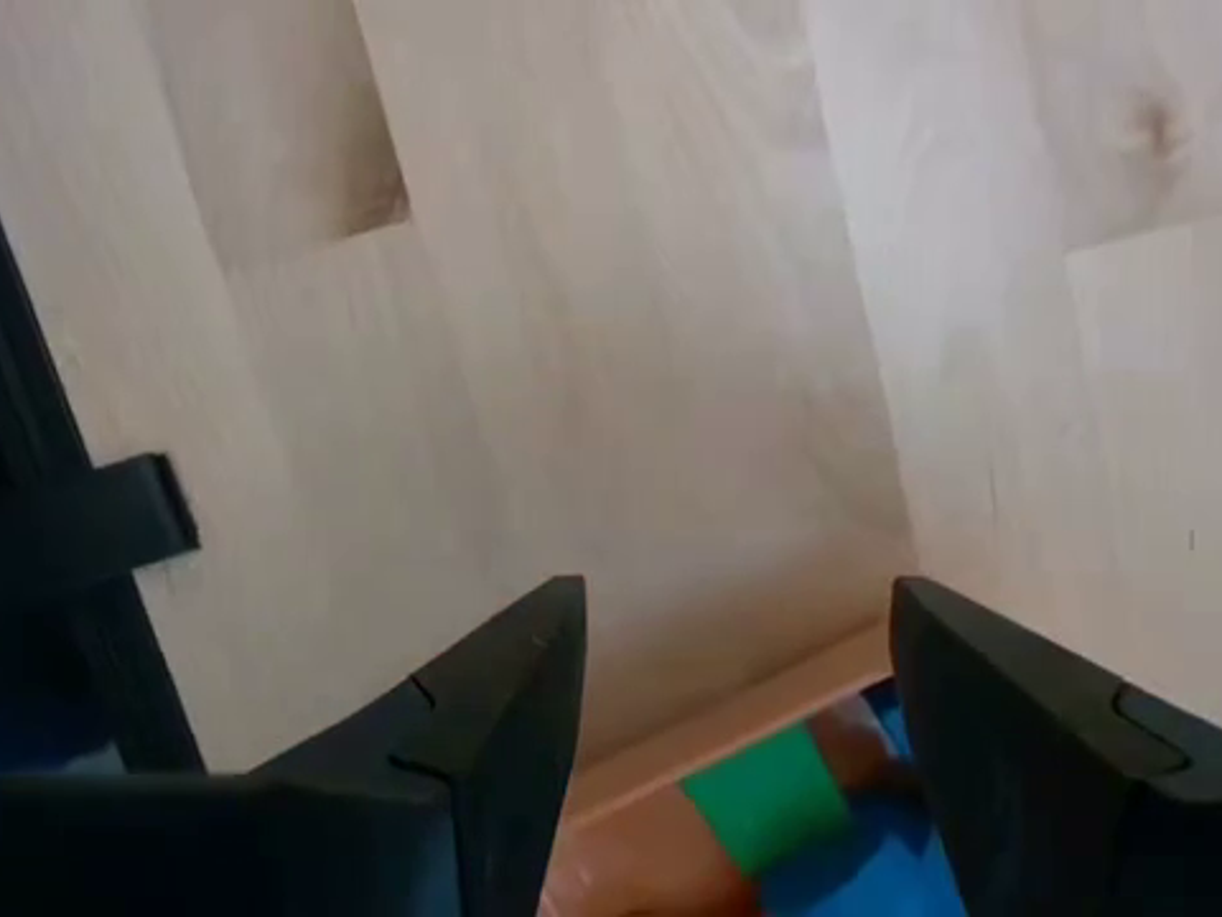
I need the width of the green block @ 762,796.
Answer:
About 29 millimetres
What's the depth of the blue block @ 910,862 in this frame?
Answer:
About 171 millimetres
